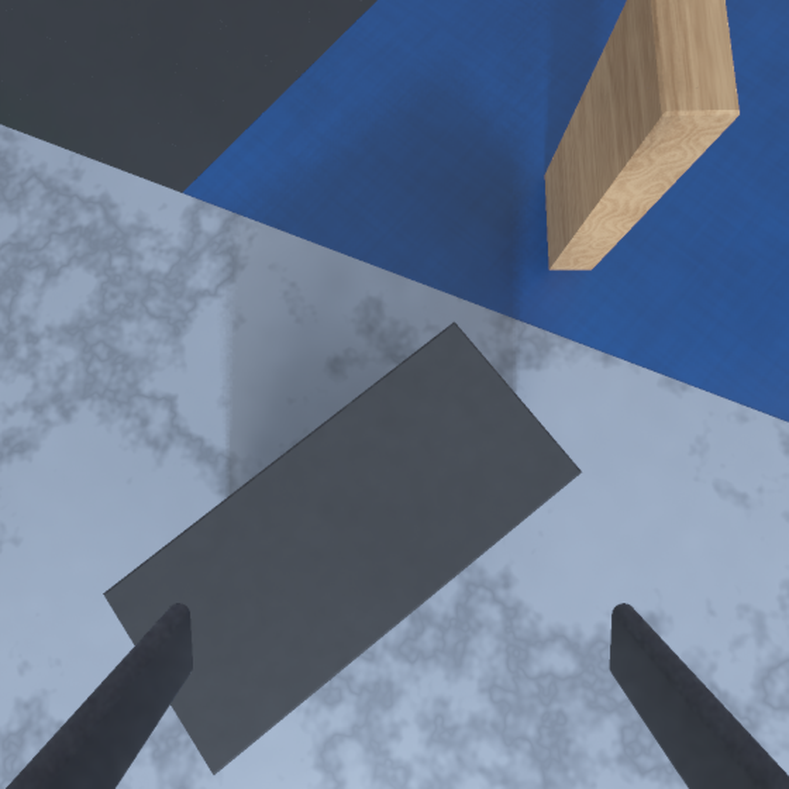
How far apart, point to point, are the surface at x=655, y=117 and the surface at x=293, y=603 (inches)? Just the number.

6.7

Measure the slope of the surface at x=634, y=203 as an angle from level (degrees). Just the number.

90

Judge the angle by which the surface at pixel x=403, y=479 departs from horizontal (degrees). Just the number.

0

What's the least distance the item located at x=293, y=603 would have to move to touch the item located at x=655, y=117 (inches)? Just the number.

3.1

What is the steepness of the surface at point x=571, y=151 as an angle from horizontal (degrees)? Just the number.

90

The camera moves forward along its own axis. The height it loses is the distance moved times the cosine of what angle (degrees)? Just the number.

9

